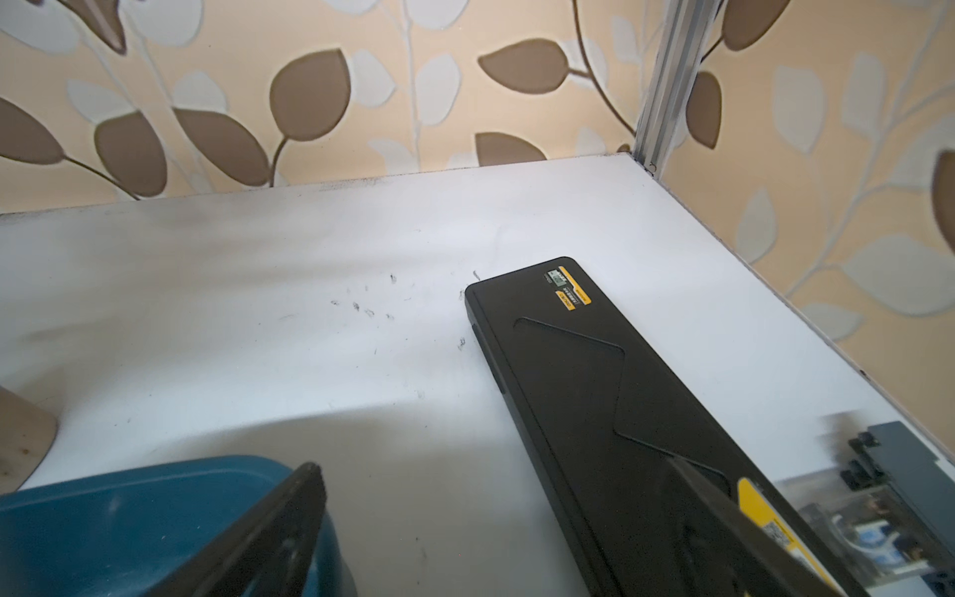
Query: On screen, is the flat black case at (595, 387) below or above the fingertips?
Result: above
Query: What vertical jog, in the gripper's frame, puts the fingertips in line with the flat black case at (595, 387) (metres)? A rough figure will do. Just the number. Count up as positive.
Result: -0.04
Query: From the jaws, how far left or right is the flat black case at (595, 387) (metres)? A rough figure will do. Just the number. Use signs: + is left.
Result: -0.06
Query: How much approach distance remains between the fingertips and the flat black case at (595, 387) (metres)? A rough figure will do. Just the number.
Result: 0.08
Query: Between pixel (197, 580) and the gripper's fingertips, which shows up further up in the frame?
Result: the gripper's fingertips
